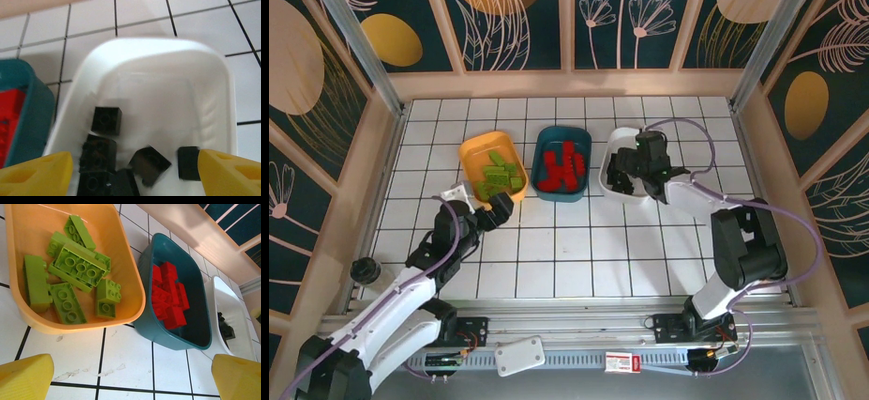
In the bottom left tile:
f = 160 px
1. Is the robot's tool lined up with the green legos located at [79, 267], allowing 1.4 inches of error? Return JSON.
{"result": false}
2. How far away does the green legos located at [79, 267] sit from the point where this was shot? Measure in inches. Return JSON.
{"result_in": 8.8}
